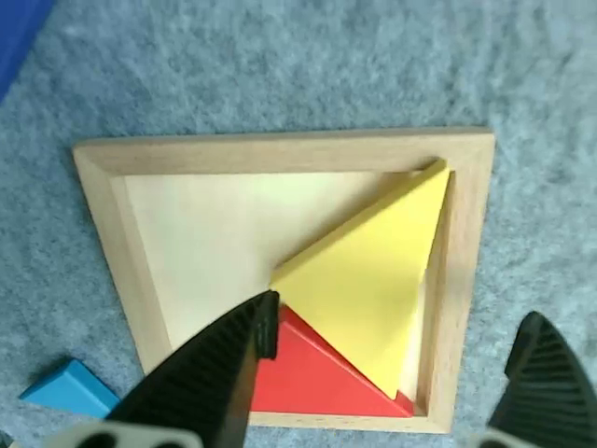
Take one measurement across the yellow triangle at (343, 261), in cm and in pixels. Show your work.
True size ≈ 4.0 cm
Opposite edges: (302, 252), (421, 280)
Size in pixels = √((421 - 302)² + (280 - 252)²) = 122 px
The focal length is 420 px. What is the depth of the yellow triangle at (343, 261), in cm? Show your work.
Depth = focal length × true size / size in pixels = 420 × 4.0 / 122 = 13.8 cm
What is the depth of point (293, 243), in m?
0.14
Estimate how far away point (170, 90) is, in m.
0.12
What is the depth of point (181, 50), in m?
0.12
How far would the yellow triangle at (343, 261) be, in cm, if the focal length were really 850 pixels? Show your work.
Depth = focal length × true size / size in pixels = 850 × 4.0 / 122 = 27.9 cm
